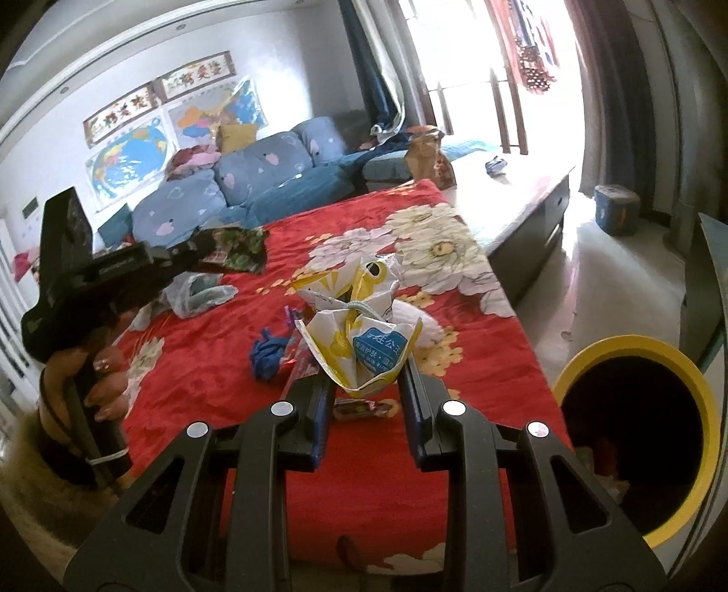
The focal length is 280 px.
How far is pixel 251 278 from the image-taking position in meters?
0.523

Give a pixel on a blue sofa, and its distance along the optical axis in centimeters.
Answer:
(255,181), 239.9 centimeters

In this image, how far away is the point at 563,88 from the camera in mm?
1570

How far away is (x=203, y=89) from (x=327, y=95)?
4.929ft

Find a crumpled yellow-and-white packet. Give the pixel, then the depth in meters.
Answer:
[359,337], 0.105 meters

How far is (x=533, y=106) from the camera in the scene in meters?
1.877

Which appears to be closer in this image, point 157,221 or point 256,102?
point 157,221

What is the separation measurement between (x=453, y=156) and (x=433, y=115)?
1167mm

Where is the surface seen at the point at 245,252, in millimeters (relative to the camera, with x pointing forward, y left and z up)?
(218, 99, 31)

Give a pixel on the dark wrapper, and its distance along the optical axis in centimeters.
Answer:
[239,248], 21.8 centimeters

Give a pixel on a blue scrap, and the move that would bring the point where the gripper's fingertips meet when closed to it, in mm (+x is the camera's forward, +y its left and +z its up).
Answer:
(269, 350), offset (168, 107, -31)

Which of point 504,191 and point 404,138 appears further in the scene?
point 404,138

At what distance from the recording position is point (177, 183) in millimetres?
2089

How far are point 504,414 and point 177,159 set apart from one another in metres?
3.086

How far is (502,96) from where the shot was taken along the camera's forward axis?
1760mm

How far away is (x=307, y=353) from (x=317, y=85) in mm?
3563

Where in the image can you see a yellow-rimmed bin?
(637, 423)

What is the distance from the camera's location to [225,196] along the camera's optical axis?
7.688 ft

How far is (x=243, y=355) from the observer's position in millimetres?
336

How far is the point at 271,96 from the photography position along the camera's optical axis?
98.36 inches

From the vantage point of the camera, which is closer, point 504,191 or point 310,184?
point 504,191

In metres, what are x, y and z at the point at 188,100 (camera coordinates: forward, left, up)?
(1.985, 1.824, 1.967)
